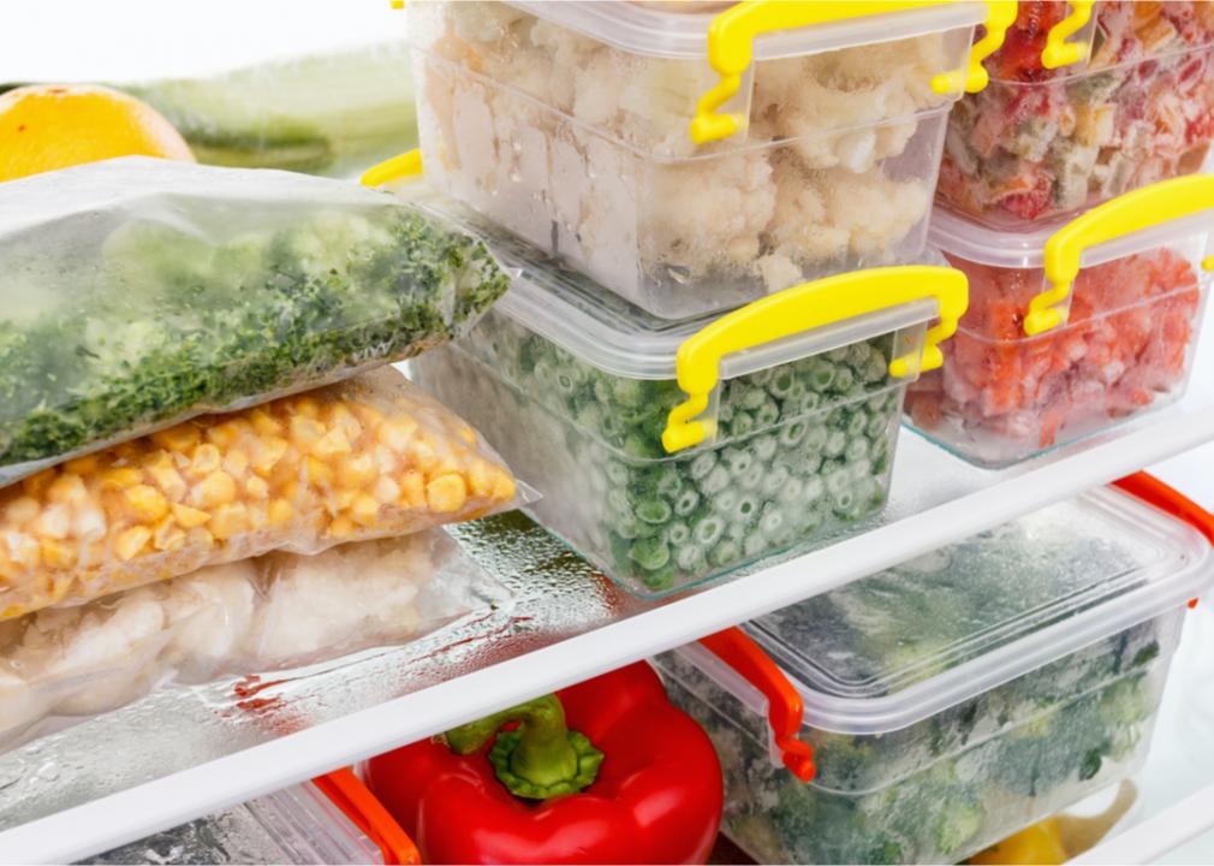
Is the breadth of the green pepper stem @ 533,749 smaller than 0.07 meters?
yes

Quick one: depth of the green pepper stem @ 533,749 in m?
Approximately 0.602 meters.

Let me know the length of the yellow plastic clip @ 808,319. Report lengths in m.
Probably 0.071 meters.

